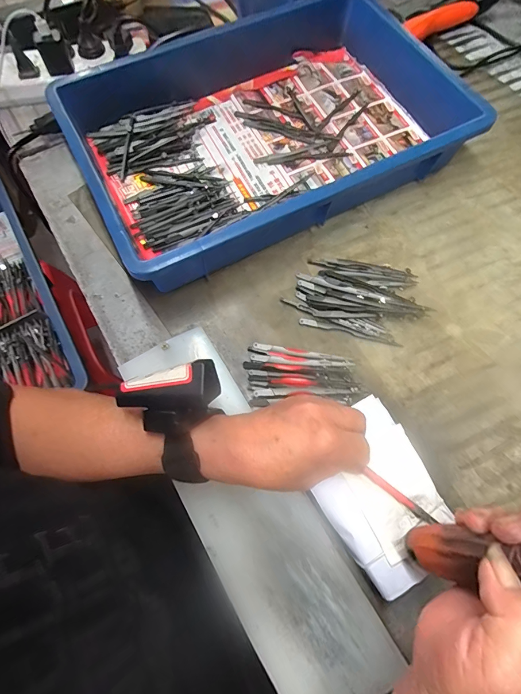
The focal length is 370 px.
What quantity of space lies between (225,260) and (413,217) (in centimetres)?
23.9

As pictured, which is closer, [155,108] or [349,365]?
[349,365]

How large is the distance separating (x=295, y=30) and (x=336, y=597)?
25.60 inches

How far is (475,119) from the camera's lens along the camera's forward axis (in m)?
0.391

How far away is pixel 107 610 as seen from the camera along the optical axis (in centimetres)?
21.8

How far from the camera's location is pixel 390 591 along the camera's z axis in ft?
0.933

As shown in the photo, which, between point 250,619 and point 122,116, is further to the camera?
point 122,116

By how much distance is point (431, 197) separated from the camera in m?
0.450

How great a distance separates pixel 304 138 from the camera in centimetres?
46.1

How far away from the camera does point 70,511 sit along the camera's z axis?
0.797 feet

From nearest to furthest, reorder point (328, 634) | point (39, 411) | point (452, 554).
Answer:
point (452, 554)
point (39, 411)
point (328, 634)

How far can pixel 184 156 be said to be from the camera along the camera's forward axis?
449 mm

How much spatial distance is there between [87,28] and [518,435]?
701 millimetres

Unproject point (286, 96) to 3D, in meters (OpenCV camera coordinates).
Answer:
(0.036, -0.345, 0.488)

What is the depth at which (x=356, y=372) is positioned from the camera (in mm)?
369

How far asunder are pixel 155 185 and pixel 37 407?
29.1cm

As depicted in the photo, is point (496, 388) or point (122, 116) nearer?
point (496, 388)

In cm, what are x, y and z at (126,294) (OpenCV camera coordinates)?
(-14.8, -5.9, 39.8)

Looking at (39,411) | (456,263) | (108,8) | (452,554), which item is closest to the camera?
(452,554)

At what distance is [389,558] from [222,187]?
404mm

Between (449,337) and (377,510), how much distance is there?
201mm

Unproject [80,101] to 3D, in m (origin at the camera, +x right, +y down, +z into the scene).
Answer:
(-0.215, -0.294, 0.420)

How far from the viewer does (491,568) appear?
7.58 inches
